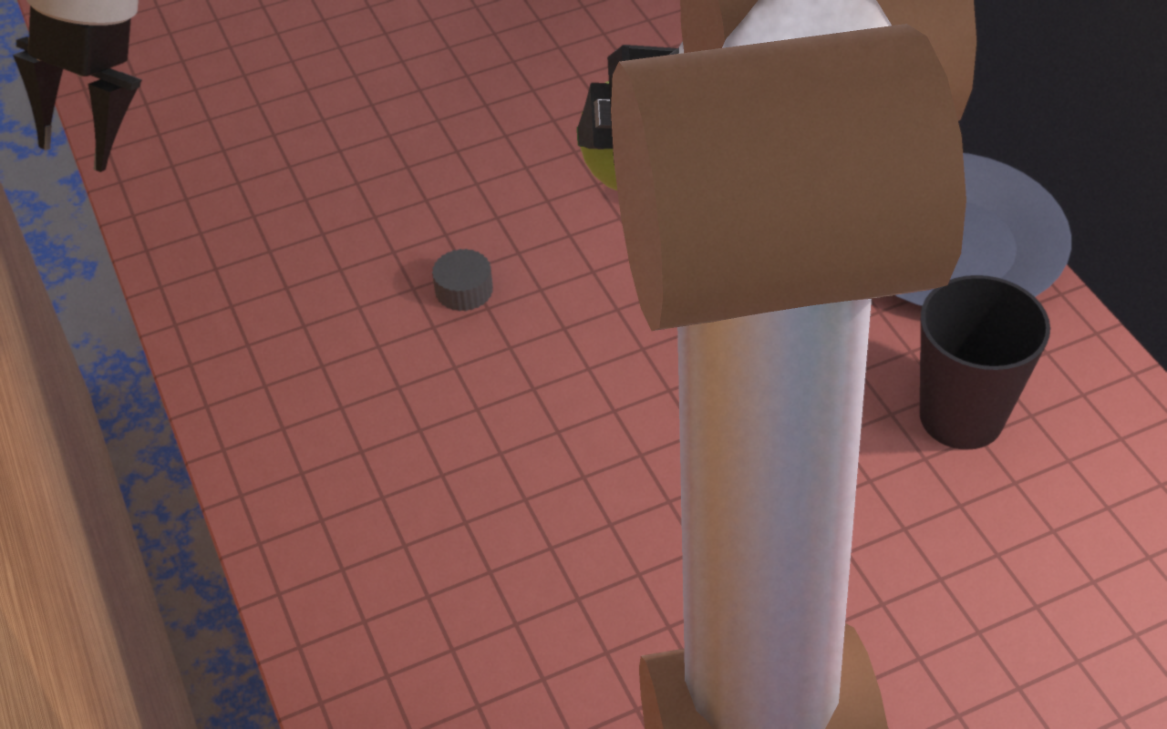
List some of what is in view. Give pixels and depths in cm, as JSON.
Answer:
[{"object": "cup", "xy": [980, 337], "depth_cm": 111.8}]

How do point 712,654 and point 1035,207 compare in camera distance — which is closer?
point 712,654

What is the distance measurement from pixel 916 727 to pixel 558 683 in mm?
226

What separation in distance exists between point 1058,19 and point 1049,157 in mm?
158

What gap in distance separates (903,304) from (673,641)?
1.142 feet

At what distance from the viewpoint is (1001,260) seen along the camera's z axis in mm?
1231

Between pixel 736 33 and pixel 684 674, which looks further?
pixel 684 674

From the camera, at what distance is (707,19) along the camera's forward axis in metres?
0.678

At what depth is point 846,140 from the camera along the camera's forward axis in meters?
0.533

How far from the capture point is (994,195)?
127.0 centimetres

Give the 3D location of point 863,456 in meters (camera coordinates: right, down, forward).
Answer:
(0.199, 0.065, 1.115)

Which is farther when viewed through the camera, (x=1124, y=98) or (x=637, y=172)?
(x=1124, y=98)

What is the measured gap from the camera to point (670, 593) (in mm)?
1046

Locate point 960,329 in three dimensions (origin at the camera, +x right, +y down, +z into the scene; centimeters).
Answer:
(26.7, -2.5, 111.4)

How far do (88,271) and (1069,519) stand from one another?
1.524m

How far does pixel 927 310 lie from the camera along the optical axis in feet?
3.521

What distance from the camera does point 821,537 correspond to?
0.658 meters

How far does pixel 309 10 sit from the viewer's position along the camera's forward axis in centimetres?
147.1
